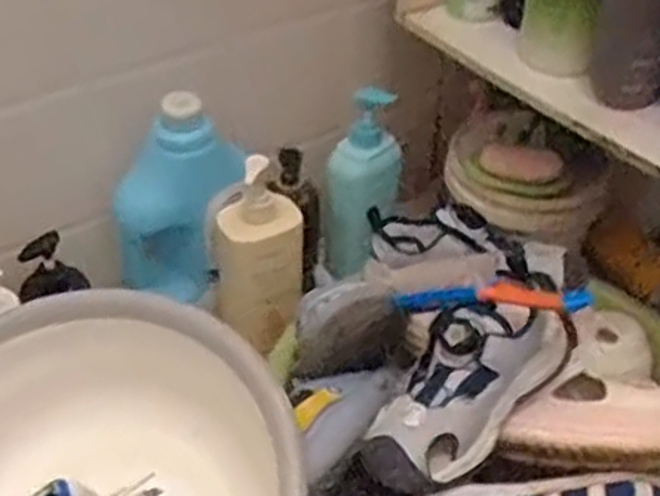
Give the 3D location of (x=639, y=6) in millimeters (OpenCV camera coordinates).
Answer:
(264, -206, 779)

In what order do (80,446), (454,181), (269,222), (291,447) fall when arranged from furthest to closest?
(454,181)
(269,222)
(80,446)
(291,447)

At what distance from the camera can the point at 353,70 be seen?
3.573 ft

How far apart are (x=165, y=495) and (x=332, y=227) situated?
372 millimetres

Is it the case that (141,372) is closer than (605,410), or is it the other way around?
(605,410)

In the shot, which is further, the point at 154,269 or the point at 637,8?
the point at 154,269

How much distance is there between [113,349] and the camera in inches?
30.71

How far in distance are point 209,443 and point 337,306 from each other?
0.177 metres

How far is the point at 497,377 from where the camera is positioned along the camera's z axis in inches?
25.60

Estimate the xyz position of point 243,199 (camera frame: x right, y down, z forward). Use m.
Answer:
(-0.085, -0.047, 0.886)

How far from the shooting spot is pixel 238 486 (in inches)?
30.64

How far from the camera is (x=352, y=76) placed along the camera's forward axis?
3.572 feet

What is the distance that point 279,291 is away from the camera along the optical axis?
36.40 inches

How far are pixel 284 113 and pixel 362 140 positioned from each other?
13.9 centimetres

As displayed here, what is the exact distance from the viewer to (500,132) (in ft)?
3.372

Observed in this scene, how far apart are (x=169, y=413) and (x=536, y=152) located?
47.9cm

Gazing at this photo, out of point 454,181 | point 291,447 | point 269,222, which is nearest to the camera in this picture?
point 291,447

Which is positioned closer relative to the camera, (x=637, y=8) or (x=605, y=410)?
(x=605, y=410)

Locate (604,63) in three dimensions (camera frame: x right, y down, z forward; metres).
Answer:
(0.247, -0.166, 0.819)

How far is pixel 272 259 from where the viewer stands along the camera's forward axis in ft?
2.976

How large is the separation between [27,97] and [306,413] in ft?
1.384

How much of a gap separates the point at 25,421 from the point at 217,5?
1.518 feet

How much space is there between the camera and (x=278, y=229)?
898 mm
